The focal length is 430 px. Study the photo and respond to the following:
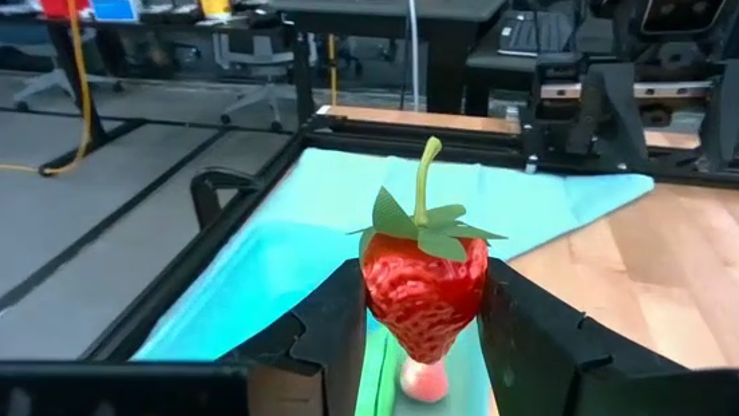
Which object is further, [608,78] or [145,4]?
[145,4]

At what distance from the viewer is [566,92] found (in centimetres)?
33.1

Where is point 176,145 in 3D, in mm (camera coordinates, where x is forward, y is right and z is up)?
(2618, -1155, 377)

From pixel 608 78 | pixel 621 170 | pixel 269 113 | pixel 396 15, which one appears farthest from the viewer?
pixel 269 113

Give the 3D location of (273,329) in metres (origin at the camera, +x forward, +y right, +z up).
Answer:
(0.069, -0.015, -0.019)

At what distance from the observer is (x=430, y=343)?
101 mm

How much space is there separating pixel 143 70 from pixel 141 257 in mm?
2406

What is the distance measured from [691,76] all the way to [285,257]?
330mm

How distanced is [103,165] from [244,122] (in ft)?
2.811

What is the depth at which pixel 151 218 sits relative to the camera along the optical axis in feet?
6.438

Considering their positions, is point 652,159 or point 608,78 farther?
point 652,159

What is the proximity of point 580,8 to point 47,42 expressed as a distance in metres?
3.747

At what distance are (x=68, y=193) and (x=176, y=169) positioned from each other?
19.52 inches

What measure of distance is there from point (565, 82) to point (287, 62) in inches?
99.33

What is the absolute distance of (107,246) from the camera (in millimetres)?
1798

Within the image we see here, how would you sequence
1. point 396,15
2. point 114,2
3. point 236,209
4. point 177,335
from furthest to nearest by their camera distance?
point 114,2 → point 396,15 → point 236,209 → point 177,335

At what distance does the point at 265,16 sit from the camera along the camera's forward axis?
183.0 centimetres

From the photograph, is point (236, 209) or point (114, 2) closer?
point (236, 209)

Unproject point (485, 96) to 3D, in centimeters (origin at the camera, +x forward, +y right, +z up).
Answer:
(85.8, 23.2, 22.3)

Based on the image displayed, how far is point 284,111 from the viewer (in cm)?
298.5

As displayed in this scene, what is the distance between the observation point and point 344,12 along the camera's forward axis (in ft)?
2.817

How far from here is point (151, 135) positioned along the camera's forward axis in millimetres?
2734

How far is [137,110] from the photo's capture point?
309.1 centimetres
